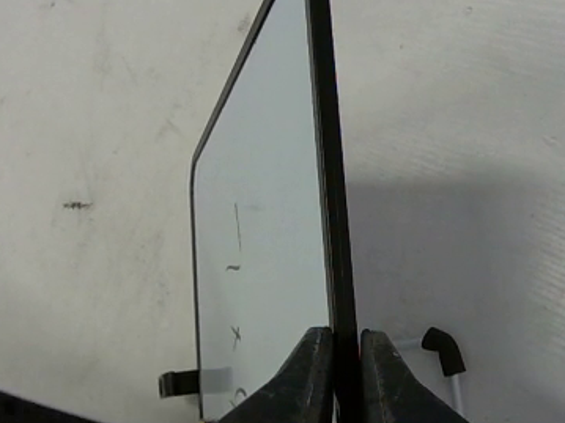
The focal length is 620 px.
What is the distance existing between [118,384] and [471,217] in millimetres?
242

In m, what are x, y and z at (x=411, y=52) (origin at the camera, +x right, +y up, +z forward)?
(0.069, 0.085, 0.332)

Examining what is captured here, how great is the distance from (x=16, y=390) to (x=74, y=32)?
26.3 cm

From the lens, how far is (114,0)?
469 millimetres

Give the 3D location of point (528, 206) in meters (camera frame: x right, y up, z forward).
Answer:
(0.115, 0.002, 0.281)

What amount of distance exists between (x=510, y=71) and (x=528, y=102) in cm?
1.9

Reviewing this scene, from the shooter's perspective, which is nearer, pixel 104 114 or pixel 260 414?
pixel 260 414

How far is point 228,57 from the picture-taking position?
400 millimetres

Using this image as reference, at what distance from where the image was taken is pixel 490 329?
0.278 m

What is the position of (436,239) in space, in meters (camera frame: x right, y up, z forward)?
(0.077, -0.014, 0.302)

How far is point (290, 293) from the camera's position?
0.599 feet

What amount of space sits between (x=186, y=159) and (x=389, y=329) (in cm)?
17.4

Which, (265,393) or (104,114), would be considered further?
(104,114)

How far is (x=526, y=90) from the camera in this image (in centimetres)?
29.4

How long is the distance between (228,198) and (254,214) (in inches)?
1.72

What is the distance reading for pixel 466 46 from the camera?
0.315m

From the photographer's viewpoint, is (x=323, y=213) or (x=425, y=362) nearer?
(x=323, y=213)

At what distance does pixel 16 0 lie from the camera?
532 millimetres

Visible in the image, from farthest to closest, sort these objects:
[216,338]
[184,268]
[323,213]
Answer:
[184,268], [216,338], [323,213]

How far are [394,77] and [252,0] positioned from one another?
0.387ft

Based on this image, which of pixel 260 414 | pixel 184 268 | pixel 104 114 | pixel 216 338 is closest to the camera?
pixel 260 414

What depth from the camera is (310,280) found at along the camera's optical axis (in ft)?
0.537

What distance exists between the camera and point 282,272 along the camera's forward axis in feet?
0.624
